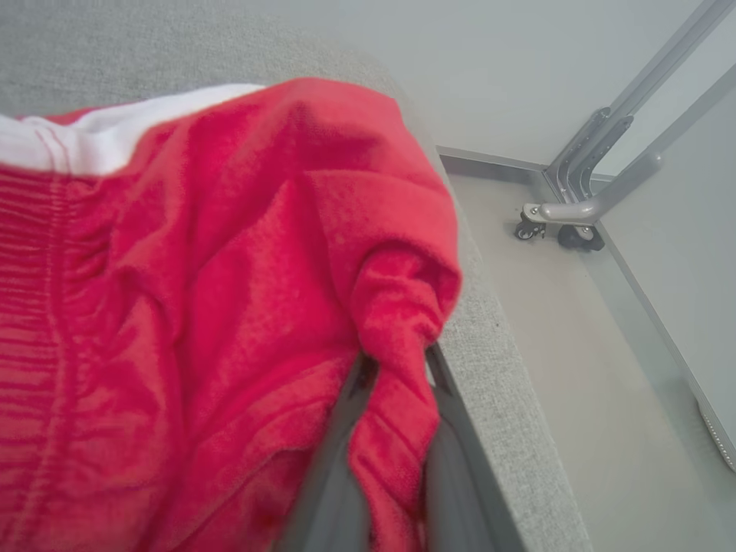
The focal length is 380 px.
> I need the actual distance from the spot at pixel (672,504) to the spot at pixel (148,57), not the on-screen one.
31.5 inches
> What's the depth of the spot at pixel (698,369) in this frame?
21.4 inches
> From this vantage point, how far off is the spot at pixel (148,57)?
7.6 inches
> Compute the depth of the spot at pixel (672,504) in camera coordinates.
20.3 inches
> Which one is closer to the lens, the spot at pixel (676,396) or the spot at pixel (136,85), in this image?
the spot at pixel (136,85)
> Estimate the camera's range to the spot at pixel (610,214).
28.0 inches
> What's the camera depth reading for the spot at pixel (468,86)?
25.7 inches
